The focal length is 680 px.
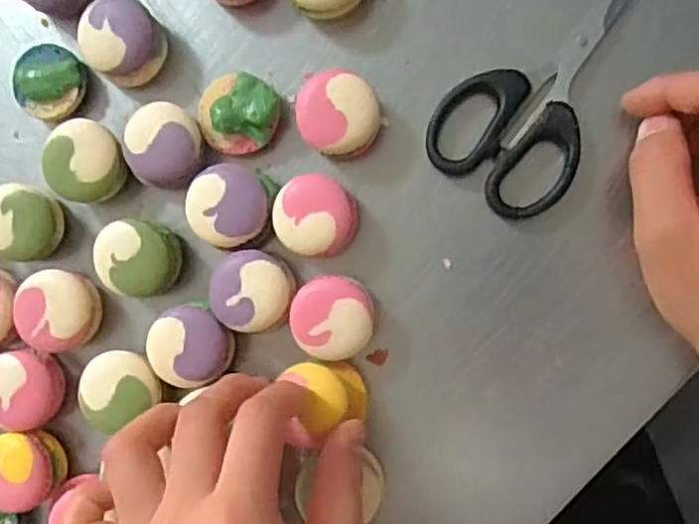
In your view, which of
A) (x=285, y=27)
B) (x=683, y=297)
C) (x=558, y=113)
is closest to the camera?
(x=683, y=297)

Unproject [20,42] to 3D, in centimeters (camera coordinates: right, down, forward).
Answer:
(-16.5, -11.0, 34.0)

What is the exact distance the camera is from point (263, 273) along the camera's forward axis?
30.4 centimetres

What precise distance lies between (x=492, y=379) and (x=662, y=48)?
0.537 ft

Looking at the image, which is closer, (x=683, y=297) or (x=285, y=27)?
(x=683, y=297)

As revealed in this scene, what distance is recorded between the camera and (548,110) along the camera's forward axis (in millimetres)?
295

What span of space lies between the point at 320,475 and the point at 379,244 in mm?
108

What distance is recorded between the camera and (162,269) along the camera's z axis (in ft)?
1.018

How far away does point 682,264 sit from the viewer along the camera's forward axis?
0.252 m

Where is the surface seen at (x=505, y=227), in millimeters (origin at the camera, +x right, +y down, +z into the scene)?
(71, -15, 306)

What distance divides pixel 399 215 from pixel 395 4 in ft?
0.322

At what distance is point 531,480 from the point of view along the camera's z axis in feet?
1.006

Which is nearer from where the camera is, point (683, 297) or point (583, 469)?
point (683, 297)

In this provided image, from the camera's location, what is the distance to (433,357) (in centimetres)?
31.6

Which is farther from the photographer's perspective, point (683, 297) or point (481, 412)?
point (481, 412)

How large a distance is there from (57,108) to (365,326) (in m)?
0.182

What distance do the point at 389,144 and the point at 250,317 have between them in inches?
4.01

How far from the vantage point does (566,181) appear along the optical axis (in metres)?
0.296

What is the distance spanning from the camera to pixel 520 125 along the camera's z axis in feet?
0.978

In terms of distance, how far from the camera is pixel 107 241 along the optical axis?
0.312 m

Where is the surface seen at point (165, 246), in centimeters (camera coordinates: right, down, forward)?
(-8.4, -0.7, 31.0)

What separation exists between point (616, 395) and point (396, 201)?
130 mm

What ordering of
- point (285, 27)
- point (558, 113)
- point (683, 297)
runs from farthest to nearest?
point (285, 27)
point (558, 113)
point (683, 297)
